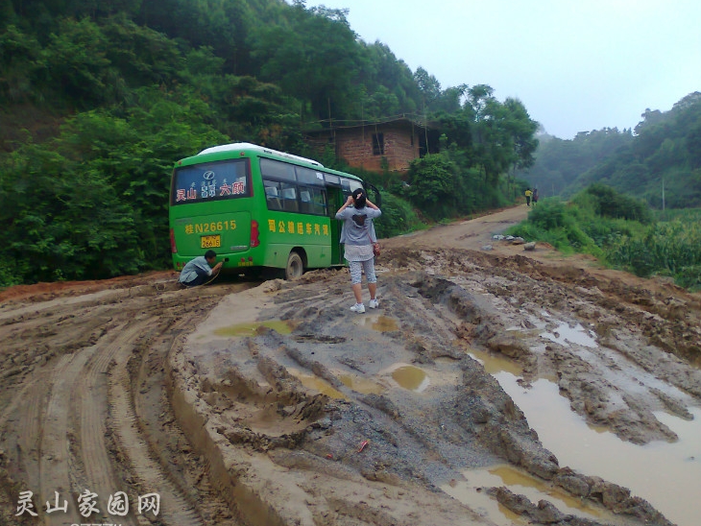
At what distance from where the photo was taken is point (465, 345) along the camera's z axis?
604cm

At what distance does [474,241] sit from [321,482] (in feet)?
62.2

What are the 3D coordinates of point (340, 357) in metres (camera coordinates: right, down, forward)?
(-0.09, 0.84, 4.83)

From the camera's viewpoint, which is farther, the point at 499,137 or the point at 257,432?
the point at 499,137

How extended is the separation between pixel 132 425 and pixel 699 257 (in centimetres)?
1292

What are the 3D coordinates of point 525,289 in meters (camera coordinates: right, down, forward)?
(3.04, 0.46, 9.38)

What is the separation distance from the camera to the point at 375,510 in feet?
7.89

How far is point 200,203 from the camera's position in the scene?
403 inches

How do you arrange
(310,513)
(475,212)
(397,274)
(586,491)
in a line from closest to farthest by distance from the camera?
(310,513) < (586,491) < (397,274) < (475,212)

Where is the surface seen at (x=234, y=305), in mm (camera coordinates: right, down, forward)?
(-1571, 581, 7356)

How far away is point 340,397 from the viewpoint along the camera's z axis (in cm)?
379

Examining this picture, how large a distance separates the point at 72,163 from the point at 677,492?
12.4m

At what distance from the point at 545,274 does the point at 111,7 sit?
2922cm

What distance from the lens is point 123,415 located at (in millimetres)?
3680

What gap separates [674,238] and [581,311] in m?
7.52

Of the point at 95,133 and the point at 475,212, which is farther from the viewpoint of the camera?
the point at 475,212

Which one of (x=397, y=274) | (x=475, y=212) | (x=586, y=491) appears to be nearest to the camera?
(x=586, y=491)

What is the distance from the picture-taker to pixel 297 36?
35.5 meters

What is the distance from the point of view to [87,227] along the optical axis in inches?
444

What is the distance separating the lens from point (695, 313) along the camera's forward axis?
8209 mm

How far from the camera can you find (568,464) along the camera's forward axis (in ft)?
10.8

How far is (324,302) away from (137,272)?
258 inches

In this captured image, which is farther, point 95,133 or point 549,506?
point 95,133
